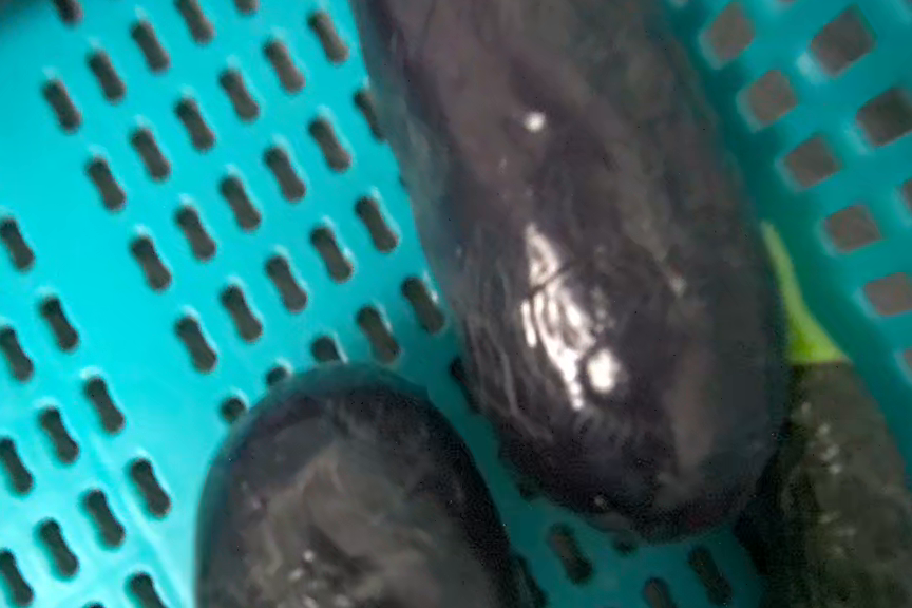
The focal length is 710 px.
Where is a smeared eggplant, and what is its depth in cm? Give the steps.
Pixel: (535, 193)
Endpoints: (390, 147), (685, 49)
Size in pixels = sqrt((685 - 390)**2 + (147 - 49)**2) = 311 px
Actual size ~ 3.9 cm
Depth = focal length * actual size / size in pixels = 710 * 3.9 / 311 = 8.9 cm
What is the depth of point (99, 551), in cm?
12.0
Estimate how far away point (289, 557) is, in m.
0.081
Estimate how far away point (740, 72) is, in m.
0.104
